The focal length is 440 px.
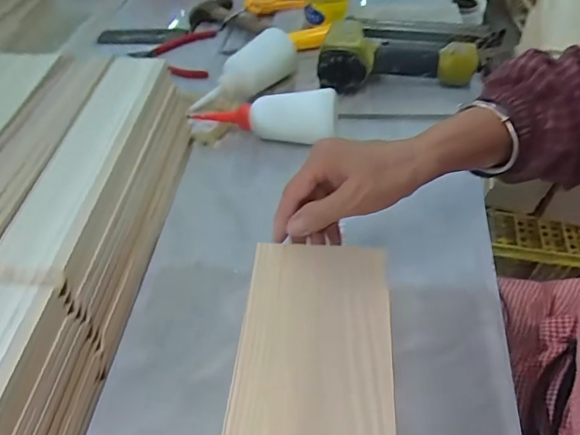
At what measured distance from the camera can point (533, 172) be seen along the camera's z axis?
13.71 inches

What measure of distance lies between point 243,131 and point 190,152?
7.0 centimetres

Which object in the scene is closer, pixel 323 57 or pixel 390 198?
pixel 390 198

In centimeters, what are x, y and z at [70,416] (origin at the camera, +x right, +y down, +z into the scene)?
(-15.6, 14.1, 31.1)

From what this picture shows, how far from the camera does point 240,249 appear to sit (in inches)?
16.81

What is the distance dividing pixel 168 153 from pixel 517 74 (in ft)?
1.094

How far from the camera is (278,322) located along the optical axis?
0.286m

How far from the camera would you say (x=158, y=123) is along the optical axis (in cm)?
45.9

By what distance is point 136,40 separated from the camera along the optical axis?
28.81 inches

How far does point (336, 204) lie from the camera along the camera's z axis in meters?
0.322

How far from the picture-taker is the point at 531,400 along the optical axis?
1.160 feet

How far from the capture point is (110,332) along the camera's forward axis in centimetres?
36.0

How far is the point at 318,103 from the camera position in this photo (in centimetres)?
48.6

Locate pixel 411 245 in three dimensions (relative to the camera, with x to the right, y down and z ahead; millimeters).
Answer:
(120, 28, 432)

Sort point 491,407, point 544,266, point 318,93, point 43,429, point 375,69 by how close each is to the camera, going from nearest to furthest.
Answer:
point 43,429 < point 491,407 < point 318,93 < point 375,69 < point 544,266

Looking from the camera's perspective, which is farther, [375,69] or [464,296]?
[375,69]

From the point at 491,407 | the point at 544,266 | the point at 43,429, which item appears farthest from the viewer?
the point at 544,266

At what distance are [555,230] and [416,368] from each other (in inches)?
29.20

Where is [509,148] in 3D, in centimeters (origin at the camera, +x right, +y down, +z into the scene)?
(16.8, -5.3, 33.5)

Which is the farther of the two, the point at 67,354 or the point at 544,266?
the point at 544,266

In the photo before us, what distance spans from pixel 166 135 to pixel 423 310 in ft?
1.027

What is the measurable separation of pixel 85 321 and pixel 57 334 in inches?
1.06

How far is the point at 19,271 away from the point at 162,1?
72.8cm
